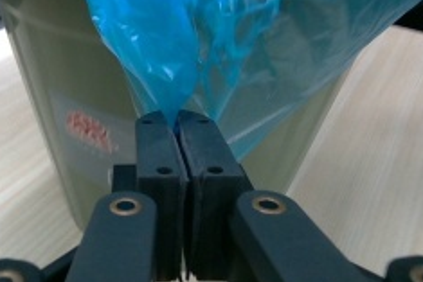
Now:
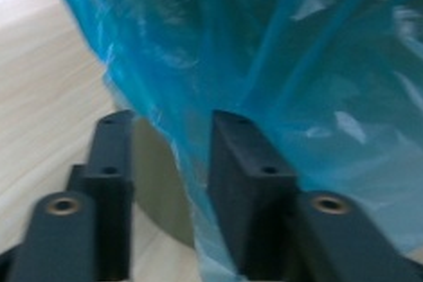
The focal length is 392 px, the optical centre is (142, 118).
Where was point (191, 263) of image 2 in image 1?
hidden
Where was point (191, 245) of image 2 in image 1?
hidden
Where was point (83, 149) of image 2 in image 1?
[33, 182]
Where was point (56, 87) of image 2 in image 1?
[13, 128]
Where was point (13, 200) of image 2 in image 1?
out of view
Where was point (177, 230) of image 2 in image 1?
hidden
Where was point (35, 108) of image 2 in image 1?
out of view
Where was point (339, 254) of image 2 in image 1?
on the gripper
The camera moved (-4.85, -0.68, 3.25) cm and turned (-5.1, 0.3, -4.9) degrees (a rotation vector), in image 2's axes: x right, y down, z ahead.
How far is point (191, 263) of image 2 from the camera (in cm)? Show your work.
Match in image 1: hidden, so can't triangulate
Depth by eye ≈ 22.5 cm
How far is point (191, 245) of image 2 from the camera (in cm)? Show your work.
Match in image 1: hidden, so can't triangulate
Depth by eye ≈ 23.0 cm
